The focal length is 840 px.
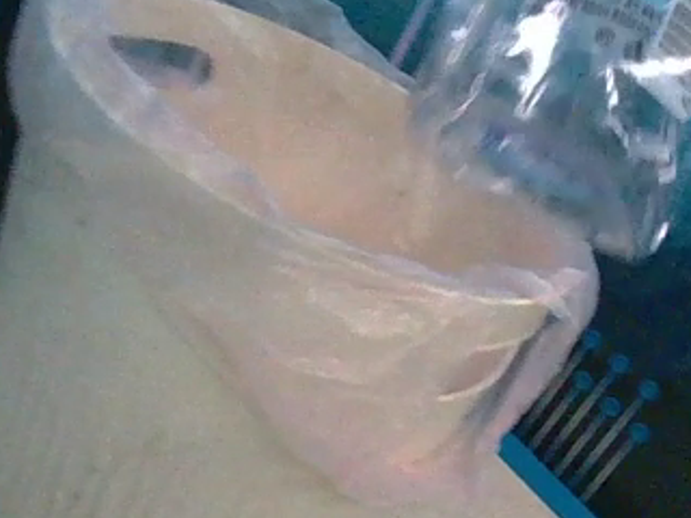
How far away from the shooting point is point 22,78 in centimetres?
33.0

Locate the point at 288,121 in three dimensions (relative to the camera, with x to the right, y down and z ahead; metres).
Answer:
(-0.033, -0.081, 0.517)

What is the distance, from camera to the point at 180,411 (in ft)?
1.047

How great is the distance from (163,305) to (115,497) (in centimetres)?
10.0

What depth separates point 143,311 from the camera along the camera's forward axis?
1.014ft

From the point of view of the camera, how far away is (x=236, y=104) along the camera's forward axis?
50.5 centimetres

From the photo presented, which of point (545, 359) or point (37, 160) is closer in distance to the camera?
point (37, 160)

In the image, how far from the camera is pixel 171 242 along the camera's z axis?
28.5cm

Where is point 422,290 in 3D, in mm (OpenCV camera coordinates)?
(27, 11, 293)

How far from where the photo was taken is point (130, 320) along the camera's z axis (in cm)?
31.4

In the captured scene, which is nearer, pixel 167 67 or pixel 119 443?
pixel 119 443

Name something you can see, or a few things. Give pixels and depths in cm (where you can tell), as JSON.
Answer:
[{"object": "thin bag", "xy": [394, 391], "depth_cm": 30.8}, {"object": "clear bottle", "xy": [607, 22]}, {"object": "bin", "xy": [156, 456], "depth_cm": 33.4}]

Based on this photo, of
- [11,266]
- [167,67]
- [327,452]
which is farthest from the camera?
[167,67]

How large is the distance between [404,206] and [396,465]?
0.680ft

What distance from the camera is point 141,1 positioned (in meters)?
0.440

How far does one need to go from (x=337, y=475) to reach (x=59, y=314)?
0.410 feet

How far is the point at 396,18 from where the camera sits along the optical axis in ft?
2.578

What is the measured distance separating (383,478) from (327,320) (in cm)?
9.2
